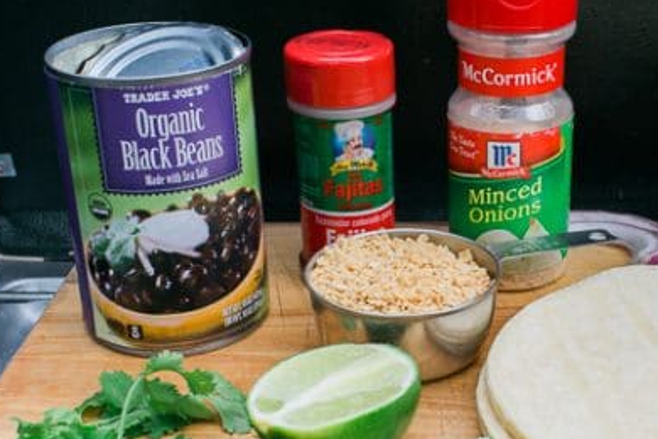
### Hey, how wide's the can of black beans? Report lengths in cm.
Roughly 7.0 cm.

### Which object is physically larger, the can lid seen at (145, 51) or the can of black beans?
The can of black beans is bigger.

### What's the distance from my viewpoint to the can of black beans? Report lengths in cm.
The can of black beans sits about 62.4 cm away.

